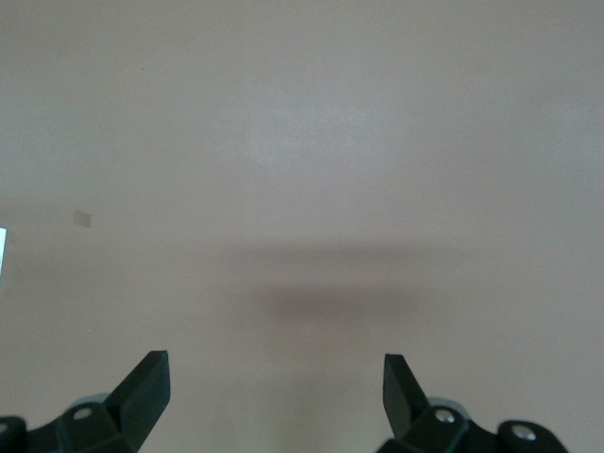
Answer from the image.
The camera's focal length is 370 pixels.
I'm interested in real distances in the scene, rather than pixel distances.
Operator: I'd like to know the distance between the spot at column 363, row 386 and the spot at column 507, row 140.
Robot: 46.0 centimeters
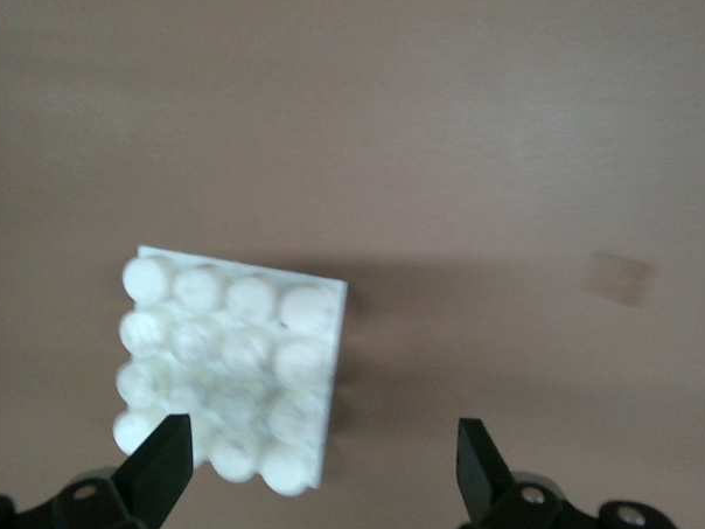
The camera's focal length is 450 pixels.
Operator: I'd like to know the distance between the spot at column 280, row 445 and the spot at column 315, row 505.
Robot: 6.9 centimeters
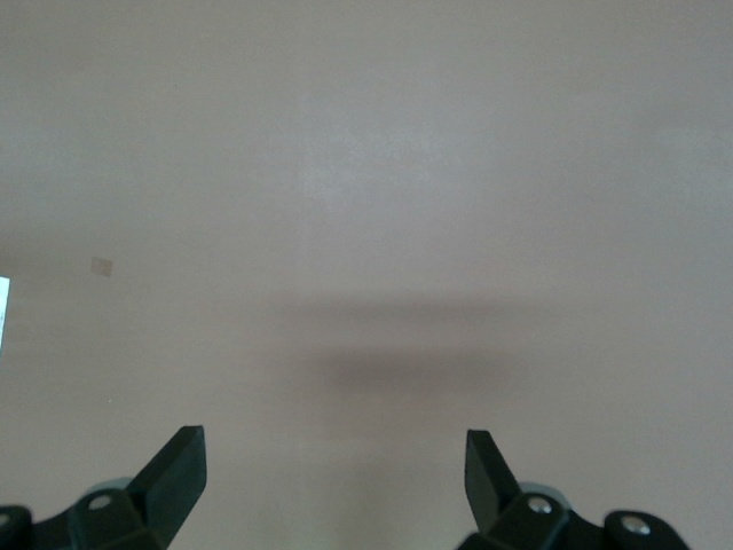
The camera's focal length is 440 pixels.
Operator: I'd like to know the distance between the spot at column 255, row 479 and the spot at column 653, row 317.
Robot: 59.2 centimeters
